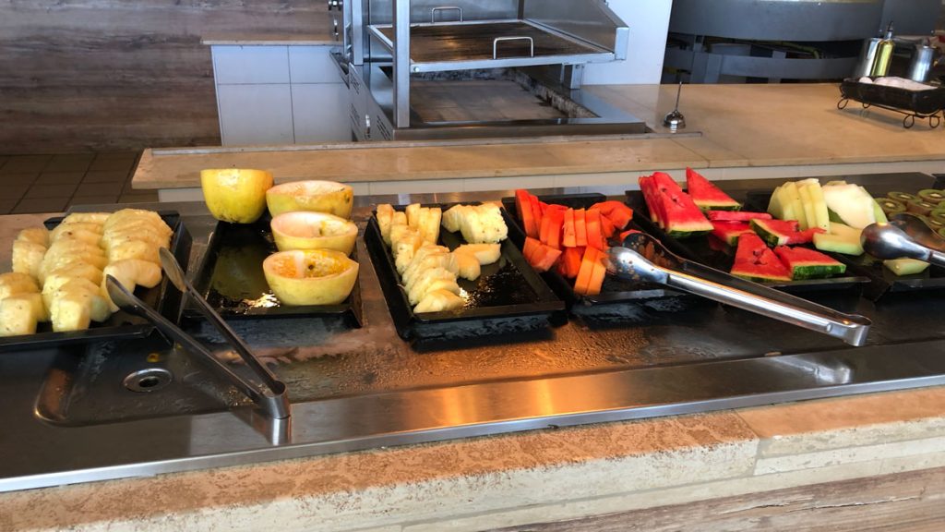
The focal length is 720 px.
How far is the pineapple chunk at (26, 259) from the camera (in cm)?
85.6
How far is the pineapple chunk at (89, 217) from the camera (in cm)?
96.4
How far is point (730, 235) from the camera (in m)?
1.065
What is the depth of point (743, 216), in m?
1.101
